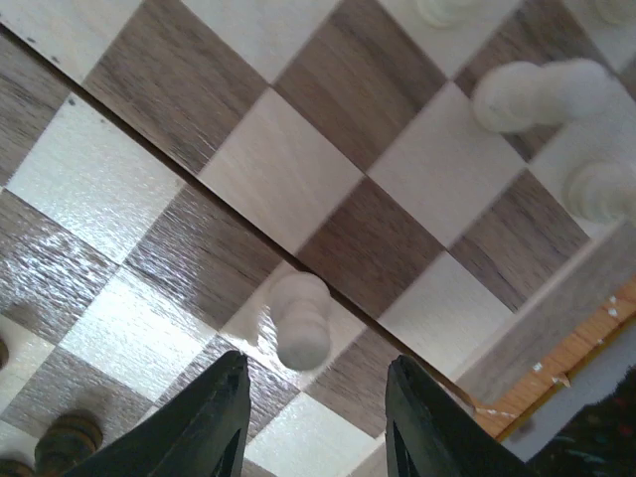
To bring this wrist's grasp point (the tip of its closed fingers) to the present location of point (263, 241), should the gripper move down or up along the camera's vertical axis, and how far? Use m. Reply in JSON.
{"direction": "up", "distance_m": 0.031}

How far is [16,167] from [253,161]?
5.4cm

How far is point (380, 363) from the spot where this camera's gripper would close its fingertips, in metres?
0.025

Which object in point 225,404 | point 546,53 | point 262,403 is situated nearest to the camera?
point 225,404

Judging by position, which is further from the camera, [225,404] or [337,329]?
[337,329]

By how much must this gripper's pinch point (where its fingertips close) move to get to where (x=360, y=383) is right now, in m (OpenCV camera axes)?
(0.011, 0.011, 0.020)

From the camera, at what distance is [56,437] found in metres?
0.104

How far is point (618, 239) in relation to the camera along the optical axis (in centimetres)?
10.9

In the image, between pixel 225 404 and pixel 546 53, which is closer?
pixel 225 404

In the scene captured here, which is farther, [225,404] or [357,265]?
[357,265]

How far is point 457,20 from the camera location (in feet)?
0.289

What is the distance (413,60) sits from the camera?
9.0cm

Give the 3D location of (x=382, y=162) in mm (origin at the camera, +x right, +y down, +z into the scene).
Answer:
(16, -18, 96)

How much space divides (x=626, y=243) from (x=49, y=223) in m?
0.154

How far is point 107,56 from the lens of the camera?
0.083 metres

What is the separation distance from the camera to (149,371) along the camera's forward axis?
108 mm

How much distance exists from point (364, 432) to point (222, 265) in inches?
2.75

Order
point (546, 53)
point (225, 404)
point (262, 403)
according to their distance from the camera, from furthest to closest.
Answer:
point (262, 403) → point (546, 53) → point (225, 404)

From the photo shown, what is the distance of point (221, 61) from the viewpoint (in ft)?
0.281

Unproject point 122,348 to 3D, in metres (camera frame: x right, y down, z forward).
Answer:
(-0.053, 0.030, 0.105)

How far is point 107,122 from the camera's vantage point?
0.087 meters

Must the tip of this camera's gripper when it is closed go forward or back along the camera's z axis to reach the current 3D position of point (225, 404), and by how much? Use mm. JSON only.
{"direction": "back", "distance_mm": 25}

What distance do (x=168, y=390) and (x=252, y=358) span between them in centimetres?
2.6

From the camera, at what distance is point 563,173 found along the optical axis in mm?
102

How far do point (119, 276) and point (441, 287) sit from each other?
85 mm

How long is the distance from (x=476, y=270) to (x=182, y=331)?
8.2 centimetres

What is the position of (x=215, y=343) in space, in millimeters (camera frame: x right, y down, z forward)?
(-28, 29, 107)
